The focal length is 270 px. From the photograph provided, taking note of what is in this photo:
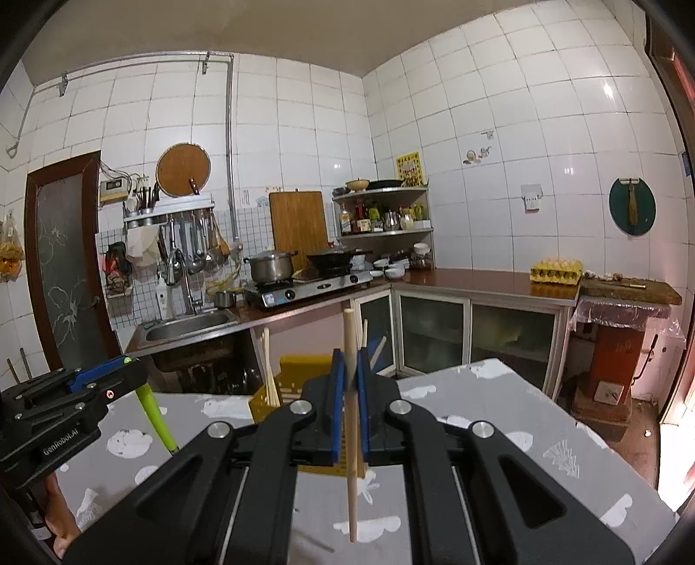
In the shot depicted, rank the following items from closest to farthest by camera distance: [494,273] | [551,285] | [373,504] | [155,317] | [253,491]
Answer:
[253,491] → [373,504] → [551,285] → [155,317] → [494,273]

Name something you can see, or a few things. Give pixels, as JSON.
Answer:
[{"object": "wooden chopstick", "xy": [352, 478]}]

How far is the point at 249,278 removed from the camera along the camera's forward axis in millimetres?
1707

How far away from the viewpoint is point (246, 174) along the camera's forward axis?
5.329ft

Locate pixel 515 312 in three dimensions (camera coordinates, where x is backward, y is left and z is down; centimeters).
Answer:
(-110.0, -80.2, 12.8)

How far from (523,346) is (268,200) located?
1802 mm

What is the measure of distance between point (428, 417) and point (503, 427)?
425 millimetres

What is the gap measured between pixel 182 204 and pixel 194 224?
0.497 feet

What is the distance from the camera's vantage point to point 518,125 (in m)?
1.24

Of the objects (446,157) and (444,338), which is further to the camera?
(446,157)

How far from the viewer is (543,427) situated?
31.3 centimetres

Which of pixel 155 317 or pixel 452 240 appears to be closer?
pixel 155 317

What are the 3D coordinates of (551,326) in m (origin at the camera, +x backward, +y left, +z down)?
(-0.938, -0.913, 0.182)

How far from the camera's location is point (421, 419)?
0.07 meters

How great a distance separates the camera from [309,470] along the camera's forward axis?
32.8cm

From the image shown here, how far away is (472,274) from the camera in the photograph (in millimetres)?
1632

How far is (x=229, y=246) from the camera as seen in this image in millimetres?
1567

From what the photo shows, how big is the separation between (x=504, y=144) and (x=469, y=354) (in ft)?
4.48
